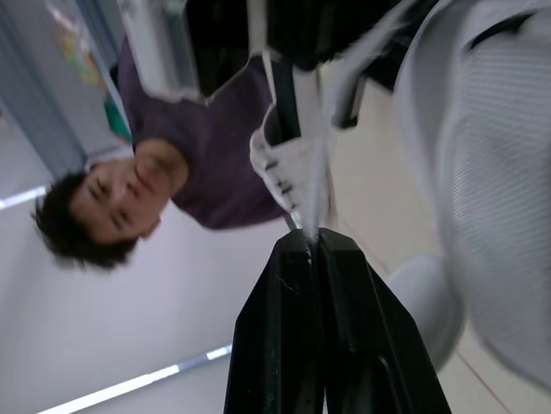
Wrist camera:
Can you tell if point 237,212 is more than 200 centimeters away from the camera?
no
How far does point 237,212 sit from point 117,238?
28 centimeters
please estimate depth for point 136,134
84 centimeters
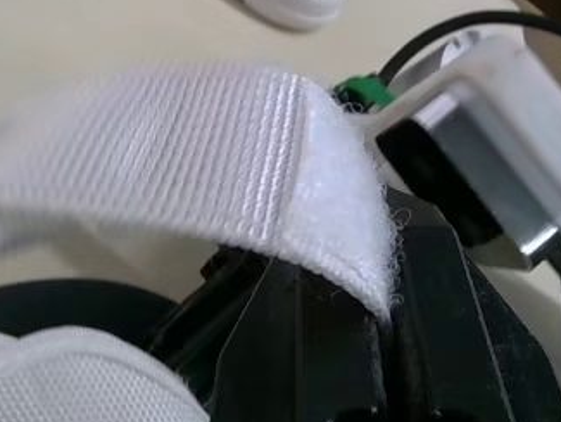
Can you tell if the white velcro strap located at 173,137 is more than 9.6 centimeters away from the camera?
no
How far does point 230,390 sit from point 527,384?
3 centimeters
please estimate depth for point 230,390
6 centimeters
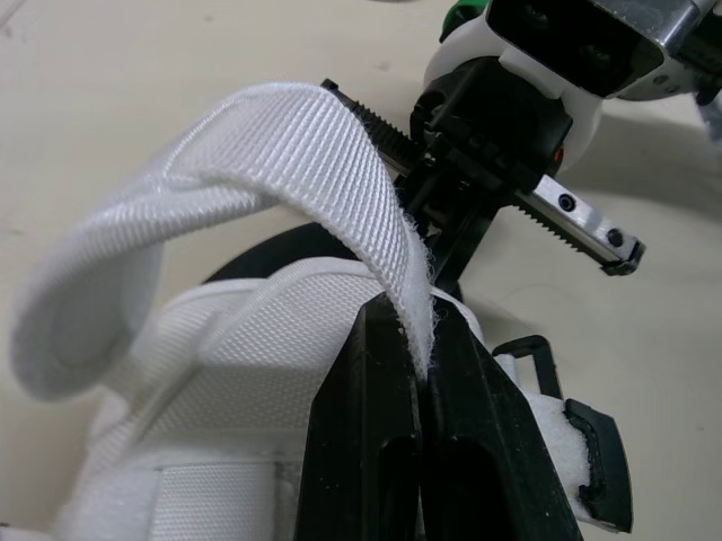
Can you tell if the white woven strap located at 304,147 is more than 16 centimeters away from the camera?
no
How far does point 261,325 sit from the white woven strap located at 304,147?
5 centimeters
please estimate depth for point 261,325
11 centimeters
